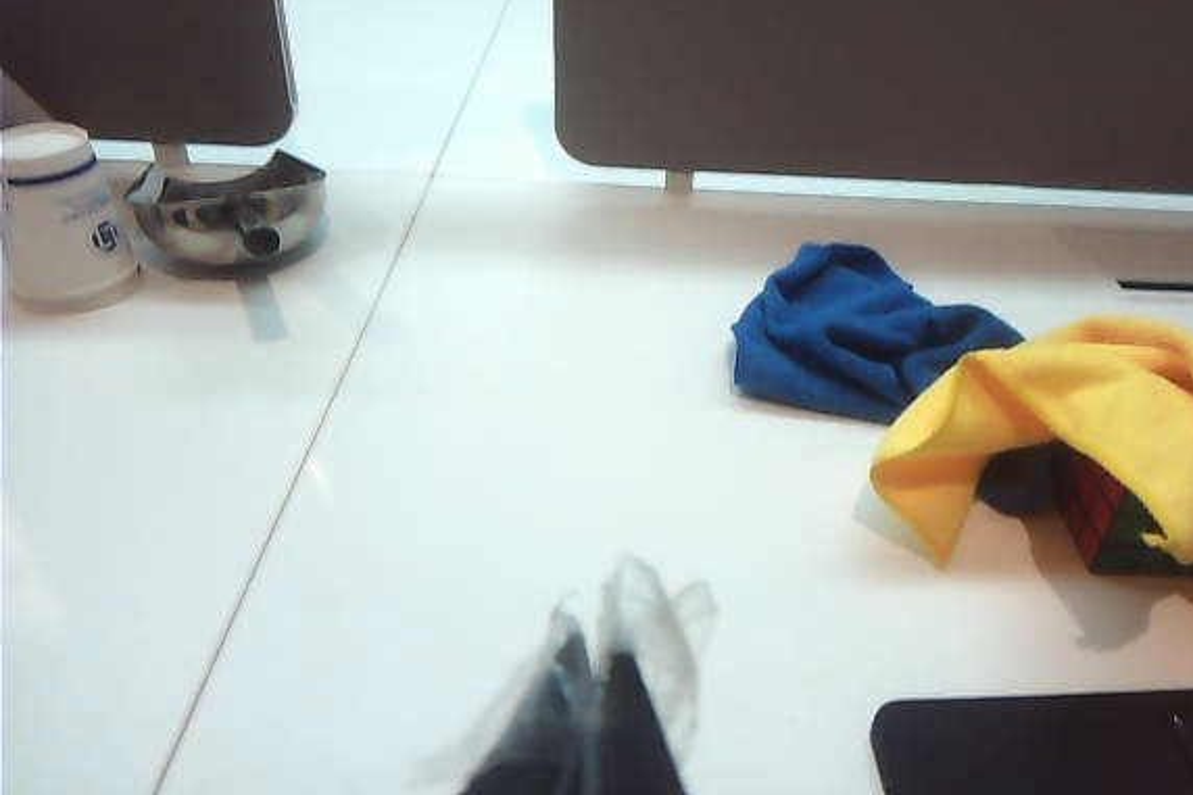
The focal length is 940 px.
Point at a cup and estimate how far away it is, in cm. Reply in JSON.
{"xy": [57, 215], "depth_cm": 55.0}
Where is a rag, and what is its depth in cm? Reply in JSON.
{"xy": [1106, 418], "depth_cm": 41.4}
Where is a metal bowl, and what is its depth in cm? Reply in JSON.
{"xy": [224, 207], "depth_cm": 59.4}
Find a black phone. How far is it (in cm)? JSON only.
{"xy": [1085, 745], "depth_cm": 36.1}
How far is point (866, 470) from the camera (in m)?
0.501
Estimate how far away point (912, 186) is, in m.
0.819
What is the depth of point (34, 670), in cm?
36.9
